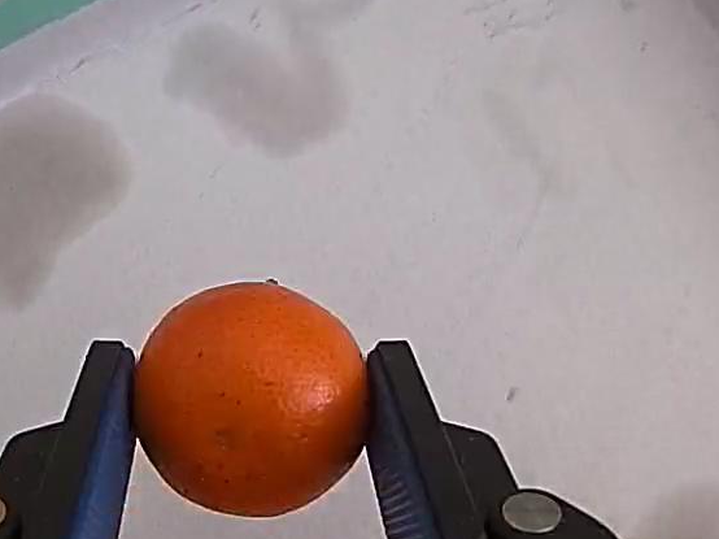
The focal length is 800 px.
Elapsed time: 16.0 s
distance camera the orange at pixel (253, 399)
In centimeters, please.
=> About 10.2cm.
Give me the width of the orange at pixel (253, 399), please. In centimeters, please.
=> About 3.2cm.
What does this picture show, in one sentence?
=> It shows a gripper holding an orange in front of a pale, blotchy surface.
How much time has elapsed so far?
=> 16.0 seconds
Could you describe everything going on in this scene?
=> A round orange fruit is held between the two dark jaws of a gripper, which have blue inner pads. Behind it is a pale, whitish surface with several grey blotches and small specks. A bit of green shows in the top left corner.
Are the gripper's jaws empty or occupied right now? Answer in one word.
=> Occupied
